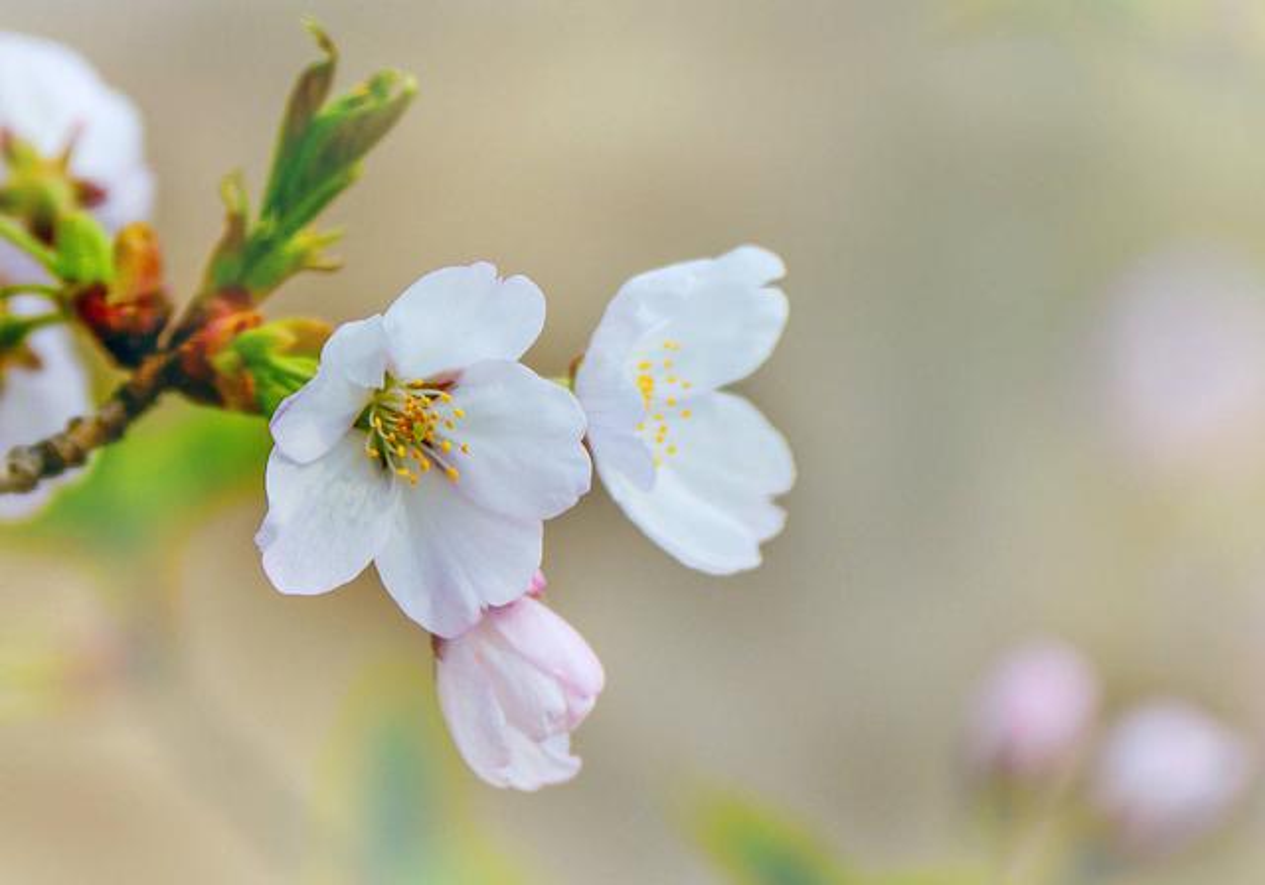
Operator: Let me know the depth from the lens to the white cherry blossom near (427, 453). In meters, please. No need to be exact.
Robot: Roughly 0.19 meters.
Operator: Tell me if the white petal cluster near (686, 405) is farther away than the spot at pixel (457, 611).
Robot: Yep.
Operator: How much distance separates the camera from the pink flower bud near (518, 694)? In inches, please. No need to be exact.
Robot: Roughly 7 inches.
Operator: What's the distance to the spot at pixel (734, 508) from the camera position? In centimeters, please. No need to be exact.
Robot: Roughly 21 centimeters.
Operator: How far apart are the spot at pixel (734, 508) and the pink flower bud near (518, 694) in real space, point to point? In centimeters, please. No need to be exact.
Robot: Roughly 3 centimeters.
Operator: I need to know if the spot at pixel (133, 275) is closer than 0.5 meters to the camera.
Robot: Yep.
